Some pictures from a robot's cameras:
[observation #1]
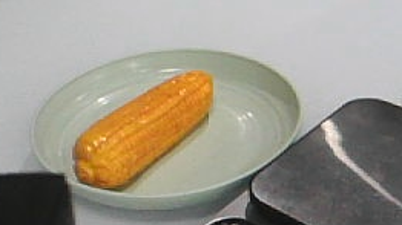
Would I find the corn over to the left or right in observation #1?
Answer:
left
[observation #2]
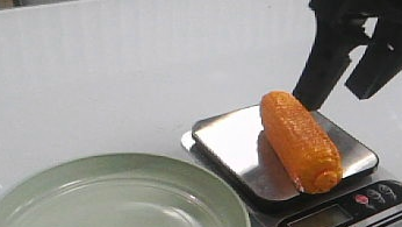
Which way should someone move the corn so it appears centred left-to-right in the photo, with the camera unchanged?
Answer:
left
